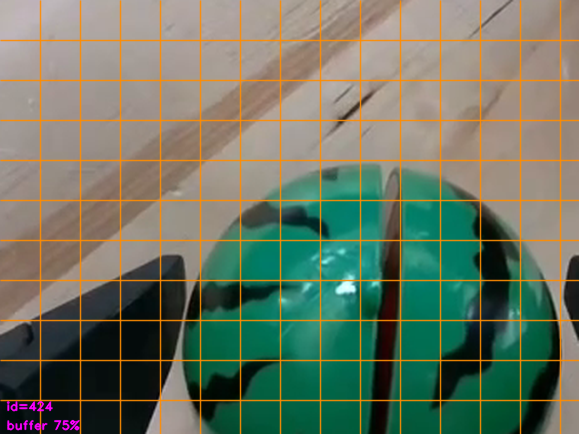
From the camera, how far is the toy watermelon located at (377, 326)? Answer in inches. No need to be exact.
3
